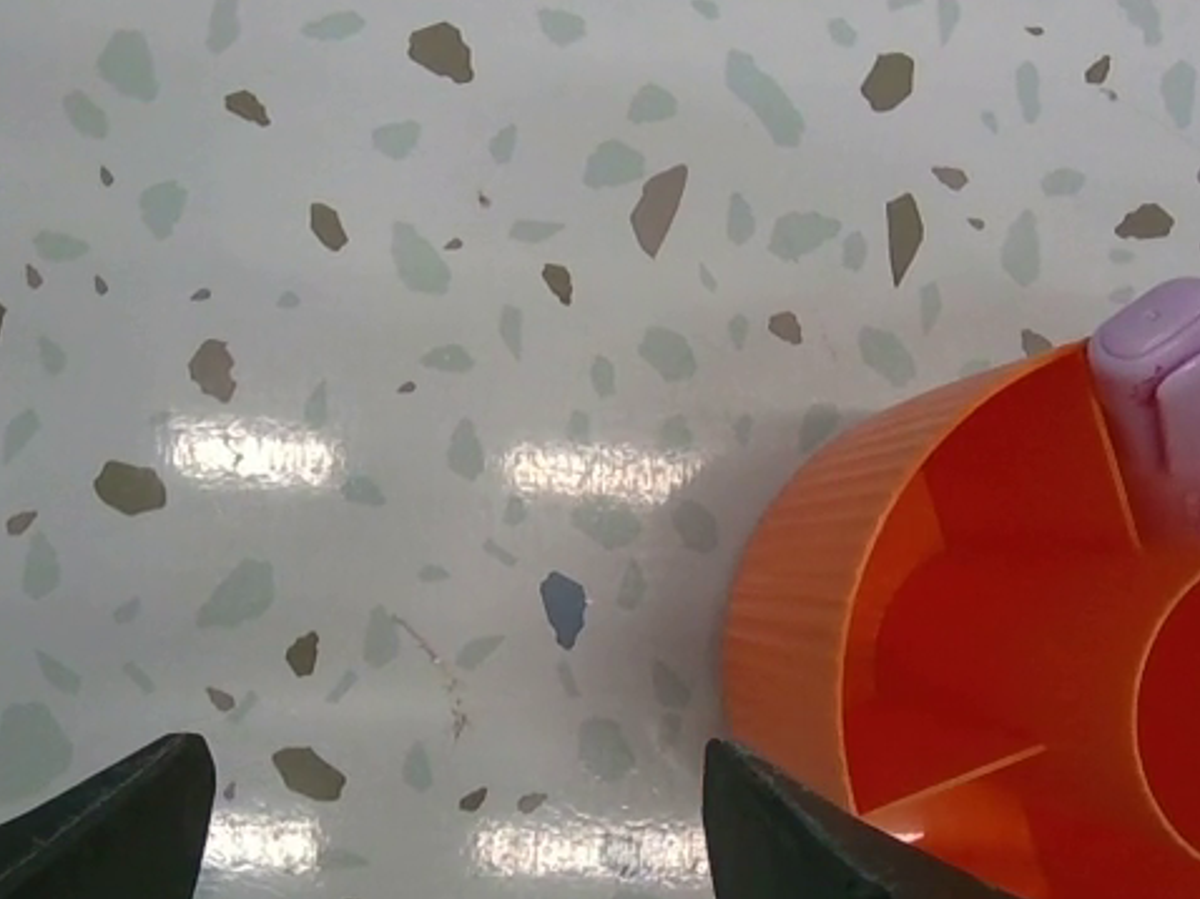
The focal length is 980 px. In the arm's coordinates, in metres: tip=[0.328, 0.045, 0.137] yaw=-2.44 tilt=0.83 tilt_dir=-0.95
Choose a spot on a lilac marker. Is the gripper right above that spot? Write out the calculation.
Lilac marker: pixel (1163, 360)
Going straight down, the gripper lands at: (433, 675)
Offset right in the picture ≈ 0.126 m
Offset up in the picture ≈ 0.065 m
Picture right, in the arm's axes = (cos(yaw), sin(yaw)) = (cos(-2.44), sin(-2.44)) = (-0.764, -0.645)
Picture up, in the arm's axes = (-sin(yaw), cos(yaw)) = (0.645, -0.764)
Move = offset right × picture right + offset up × picture up = 0.126 × (-0.764, -0.645) + 0.065 × (0.645, -0.764) = (-0.054, -0.131) m
Target = tip + move = (0.328, 0.045) + (-0.054, -0.131) = (0.274, -0.086) m
Distance to move = √((-0.054)² + (-0.131)²) = 0.142 m
Lined up (within 0.02 m)? 0.142 ≥ 0.02, so no
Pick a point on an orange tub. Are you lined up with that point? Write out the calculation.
Orange tub: pixel (1035, 691)
Going straight down, the gripper lands at: (433, 675)
Offset right in the picture ≈ 0.119 m
Offset up in the picture ≈ 0.004 m
Picture right, in the arm's axes = (cos(yaw), sin(yaw)) = (cos(-2.44), sin(-2.44)) = (-0.764, -0.645)
Picture up, in the arm's axes = (-sin(yaw), cos(yaw)) = (0.645, -0.764)
Move = offset right × picture right + offset up × picture up = 0.119 × (-0.764, -0.645) + 0.004 × (0.645, -0.764) = (-0.088, -0.080) m
Target = tip + move = (0.328, 0.045) + (-0.088, -0.080) = (0.240, -0.035) m
Distance to move = √((-0.088)² + (-0.080)²) = 0.119 m
Lined up (within 0.02 m)? 0.119 ≥ 0.02, so no
